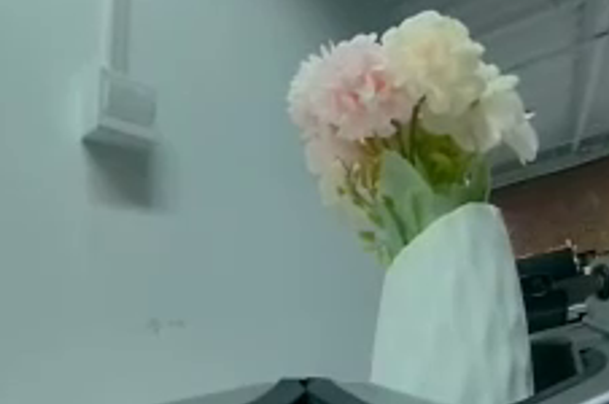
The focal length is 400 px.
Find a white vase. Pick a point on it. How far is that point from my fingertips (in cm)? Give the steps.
Where the fingertips would meet: pixel (347, 367), depth ≈ 11.0 cm
White vase: pixel (448, 335), depth ≈ 14.6 cm
Ahead = object depth - fingertip depth = 14.6 - 11.0 = 3.6 cm
Right of the fingertips ≈ 4.1 cm
Down from the fingertips ≈ 0.6 cm
Distance = √(ahead² + right² + down²) = √(3.6² + 4.1² + 0.6²) = 5.5 cm
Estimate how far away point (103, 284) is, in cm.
73.4
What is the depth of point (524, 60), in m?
2.818
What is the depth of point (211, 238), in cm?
111.8
